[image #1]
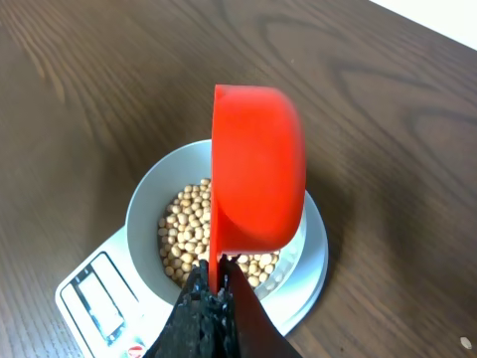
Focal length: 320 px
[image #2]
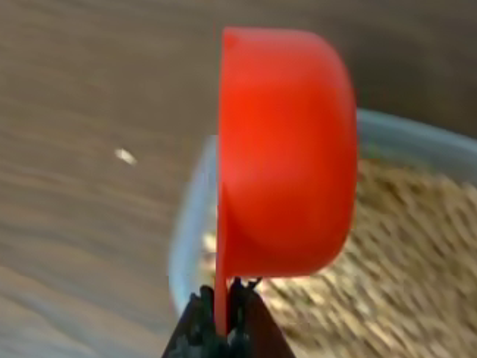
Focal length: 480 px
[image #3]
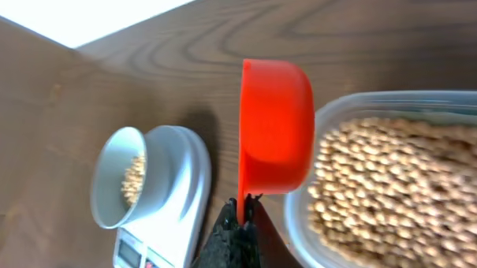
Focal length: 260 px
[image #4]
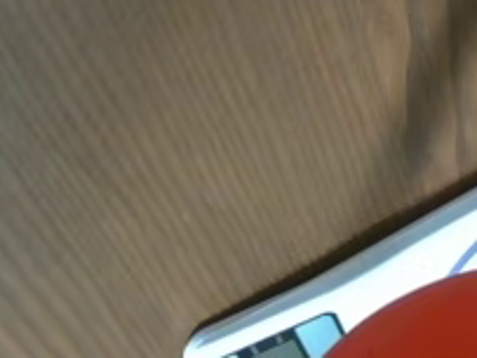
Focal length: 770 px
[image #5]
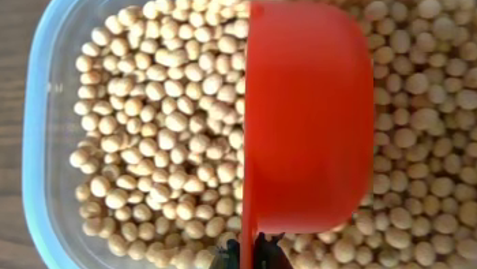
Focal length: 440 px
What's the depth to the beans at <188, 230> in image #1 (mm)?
Roughly 241mm from the viewpoint.
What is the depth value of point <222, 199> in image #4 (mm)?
Looks like 271mm.
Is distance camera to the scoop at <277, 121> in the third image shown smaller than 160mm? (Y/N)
Y
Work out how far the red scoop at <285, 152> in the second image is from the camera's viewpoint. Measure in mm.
That's 91mm.
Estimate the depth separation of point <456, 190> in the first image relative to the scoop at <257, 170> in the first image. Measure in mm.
Point <456, 190> in the first image is 200mm farther back.
